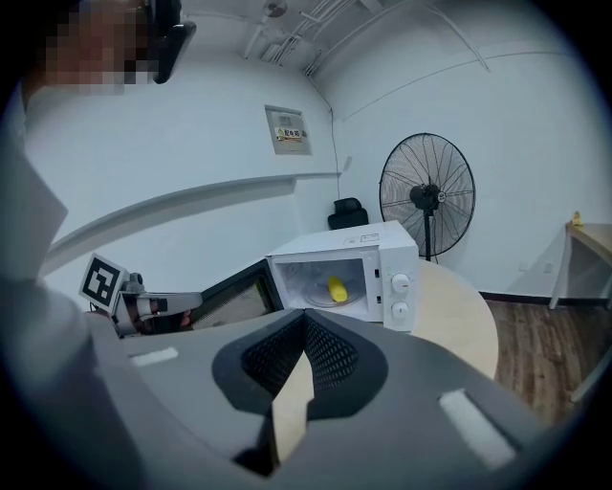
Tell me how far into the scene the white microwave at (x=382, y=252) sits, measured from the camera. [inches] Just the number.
11.0
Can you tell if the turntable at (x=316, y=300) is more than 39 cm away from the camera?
yes
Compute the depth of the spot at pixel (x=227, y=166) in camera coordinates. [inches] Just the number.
36.8
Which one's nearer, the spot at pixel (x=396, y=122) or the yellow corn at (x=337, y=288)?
yellow corn at (x=337, y=288)
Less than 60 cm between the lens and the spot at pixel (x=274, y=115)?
no
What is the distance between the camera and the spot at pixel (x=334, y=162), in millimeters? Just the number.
1566
